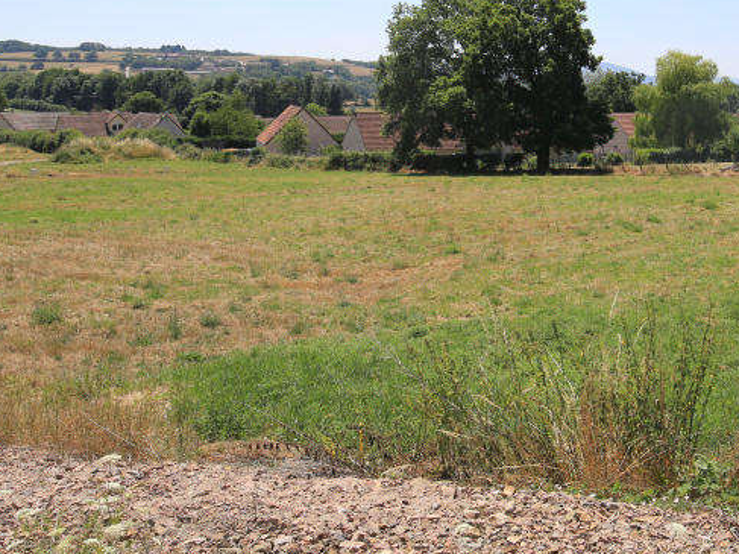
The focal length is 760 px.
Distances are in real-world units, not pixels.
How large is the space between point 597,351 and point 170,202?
26015mm

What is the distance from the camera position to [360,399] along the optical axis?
8.09 metres

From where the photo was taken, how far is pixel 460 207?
29645 millimetres

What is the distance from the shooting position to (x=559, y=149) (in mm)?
51441

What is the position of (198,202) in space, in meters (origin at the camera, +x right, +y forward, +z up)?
(-6.60, 32.35, 3.09)

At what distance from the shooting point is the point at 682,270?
1443cm

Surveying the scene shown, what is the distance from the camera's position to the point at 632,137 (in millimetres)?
71869

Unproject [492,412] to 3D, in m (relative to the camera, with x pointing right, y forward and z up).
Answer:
(1.02, 6.30, -1.09)

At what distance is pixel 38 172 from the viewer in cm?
5179

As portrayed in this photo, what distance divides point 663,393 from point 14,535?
4.27 meters

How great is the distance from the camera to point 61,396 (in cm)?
887

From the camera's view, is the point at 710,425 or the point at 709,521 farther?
the point at 710,425

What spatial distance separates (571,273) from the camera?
15.2m

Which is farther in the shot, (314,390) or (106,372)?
(106,372)

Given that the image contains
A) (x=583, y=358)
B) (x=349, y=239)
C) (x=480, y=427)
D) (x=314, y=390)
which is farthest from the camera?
(x=349, y=239)

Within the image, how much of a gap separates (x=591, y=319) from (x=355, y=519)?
7.06m

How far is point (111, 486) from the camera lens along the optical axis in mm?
5006

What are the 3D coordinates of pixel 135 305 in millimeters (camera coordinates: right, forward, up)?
(-3883, 14392, -422)

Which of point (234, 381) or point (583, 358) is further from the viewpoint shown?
point (234, 381)

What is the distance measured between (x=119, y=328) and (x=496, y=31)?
40667 millimetres

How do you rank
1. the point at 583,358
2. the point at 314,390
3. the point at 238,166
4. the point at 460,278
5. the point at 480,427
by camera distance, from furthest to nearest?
the point at 238,166 > the point at 460,278 > the point at 314,390 > the point at 583,358 > the point at 480,427

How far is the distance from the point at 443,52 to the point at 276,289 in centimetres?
4412

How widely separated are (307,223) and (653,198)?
14019 millimetres
